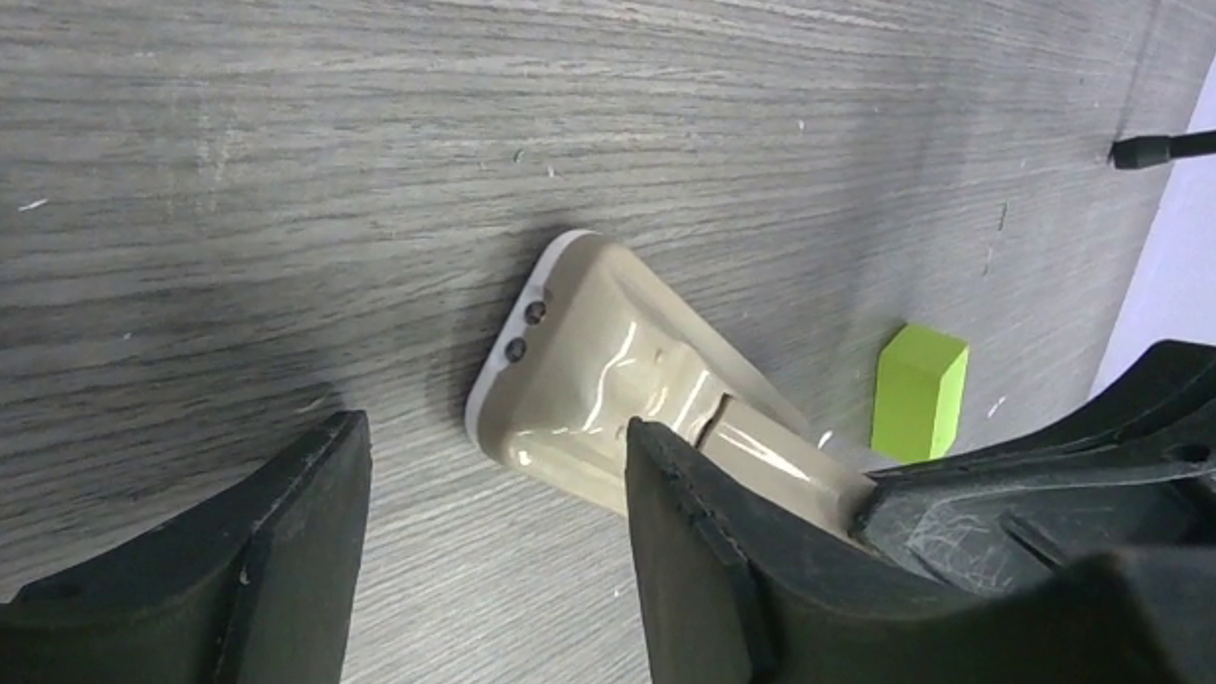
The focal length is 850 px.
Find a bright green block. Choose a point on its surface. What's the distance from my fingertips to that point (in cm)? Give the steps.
Where the fingertips would meet: pixel (490, 432), depth ≈ 14.9 cm
Bright green block: pixel (923, 359), depth ≈ 31.5 cm
Forward = object depth - fingertip depth = 31.5 - 14.9 = 16.6 cm
Right of the fingertips ≈ 15.7 cm
Down from the fingertips ≈ -0.6 cm
Distance = √(forward² + right² + down²) = √(16.6² + 15.7² + (-0.6)²) = 22.9 cm
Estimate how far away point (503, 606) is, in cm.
20.2
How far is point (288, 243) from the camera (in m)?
0.131
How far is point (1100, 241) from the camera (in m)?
0.535
